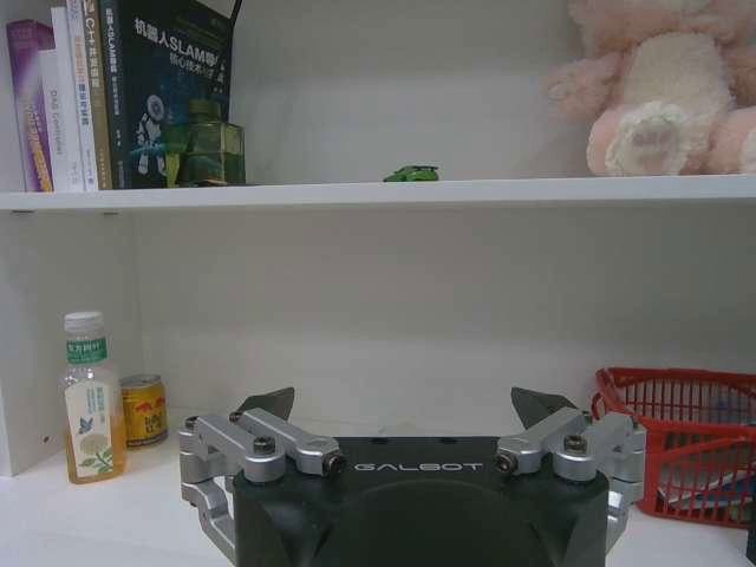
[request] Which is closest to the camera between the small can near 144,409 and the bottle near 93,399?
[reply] The bottle.
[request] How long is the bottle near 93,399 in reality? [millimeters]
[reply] Looks like 206 mm.
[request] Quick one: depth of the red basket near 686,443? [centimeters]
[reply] Its depth is about 44.9 cm.
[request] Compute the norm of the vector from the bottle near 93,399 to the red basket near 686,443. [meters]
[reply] Around 0.645 m, point to point.
